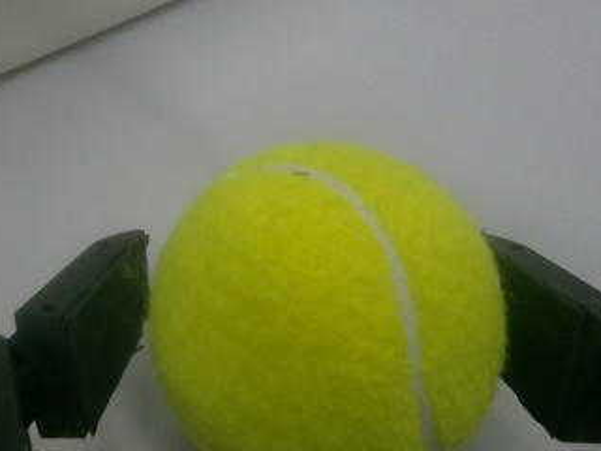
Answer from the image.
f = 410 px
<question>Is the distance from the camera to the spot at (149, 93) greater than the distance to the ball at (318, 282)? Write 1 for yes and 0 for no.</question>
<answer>1</answer>
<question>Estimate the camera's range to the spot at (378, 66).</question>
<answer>19.1 cm, roughly.</answer>
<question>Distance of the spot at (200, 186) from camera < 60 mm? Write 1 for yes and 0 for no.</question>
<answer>0</answer>
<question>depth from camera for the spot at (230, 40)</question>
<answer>The depth is 19.6 cm.</answer>
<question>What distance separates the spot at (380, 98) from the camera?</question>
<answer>Roughly 17.8 cm from the viewpoint.</answer>
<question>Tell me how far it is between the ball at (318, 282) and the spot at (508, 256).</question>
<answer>About 5.1 cm apart.</answer>
